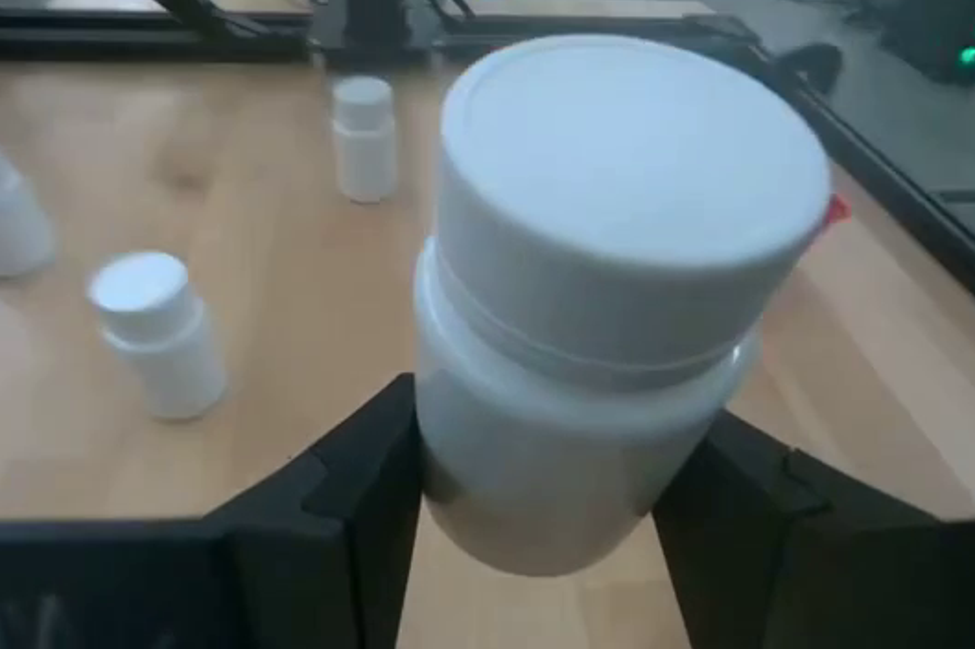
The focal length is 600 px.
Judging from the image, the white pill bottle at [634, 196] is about 3.0 inches long.
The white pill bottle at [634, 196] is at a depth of 2.1 inches.
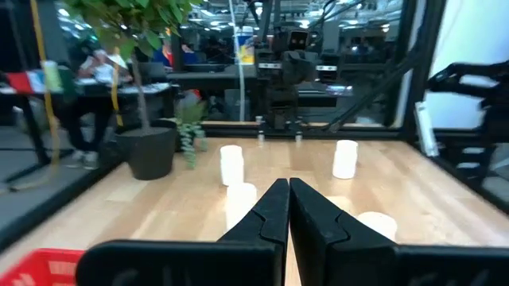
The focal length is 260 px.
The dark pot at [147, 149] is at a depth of 18.5 inches.
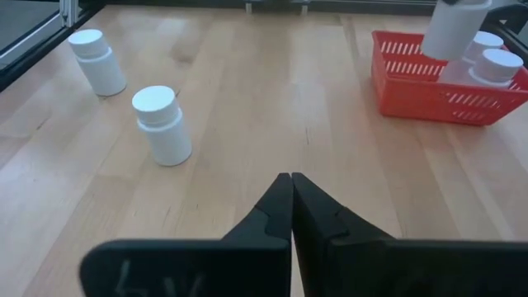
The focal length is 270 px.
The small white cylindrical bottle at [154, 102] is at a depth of 9.0 inches.
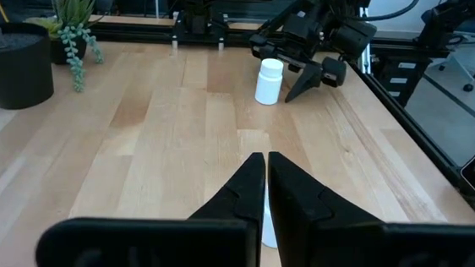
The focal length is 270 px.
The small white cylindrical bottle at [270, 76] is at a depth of 17.2 inches.
